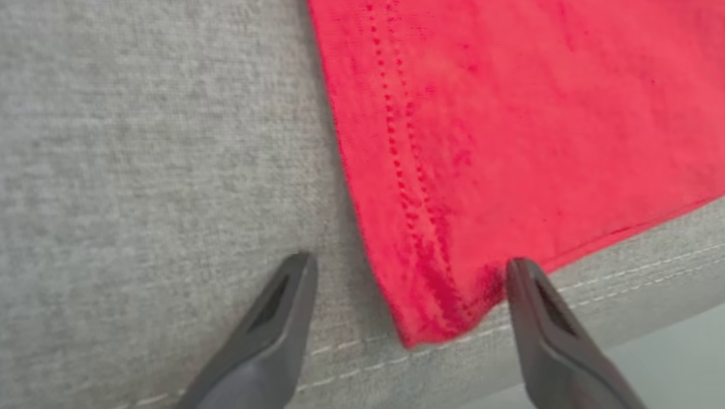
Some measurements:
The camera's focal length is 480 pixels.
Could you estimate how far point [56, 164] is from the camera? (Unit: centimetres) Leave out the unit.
7.3

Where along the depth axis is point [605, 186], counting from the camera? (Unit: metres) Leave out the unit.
0.123

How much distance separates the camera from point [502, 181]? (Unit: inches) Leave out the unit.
4.2

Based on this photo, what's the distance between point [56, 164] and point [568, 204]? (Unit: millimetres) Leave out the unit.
108

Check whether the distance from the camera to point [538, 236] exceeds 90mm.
Yes

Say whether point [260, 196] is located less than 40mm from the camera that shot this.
No

